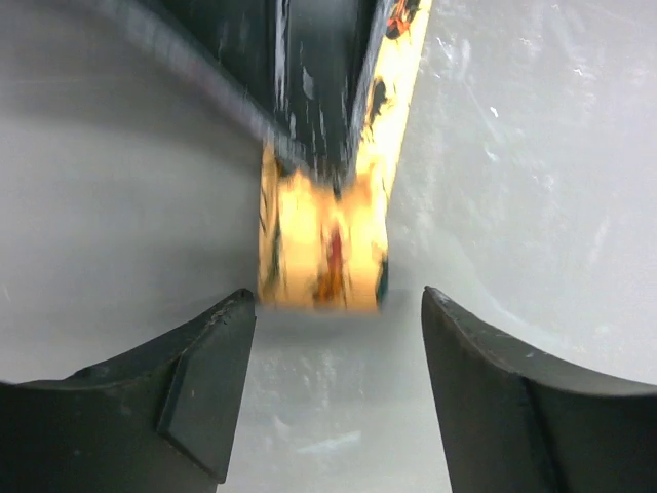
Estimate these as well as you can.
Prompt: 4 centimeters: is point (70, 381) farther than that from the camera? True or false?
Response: True

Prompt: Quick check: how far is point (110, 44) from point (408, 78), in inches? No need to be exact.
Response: 4 inches

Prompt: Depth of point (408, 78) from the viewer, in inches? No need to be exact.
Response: 6 inches

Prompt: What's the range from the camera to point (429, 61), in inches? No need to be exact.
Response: 6 inches

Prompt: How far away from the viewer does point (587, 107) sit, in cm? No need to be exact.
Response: 16 centimeters

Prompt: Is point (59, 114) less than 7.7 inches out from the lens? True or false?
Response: True

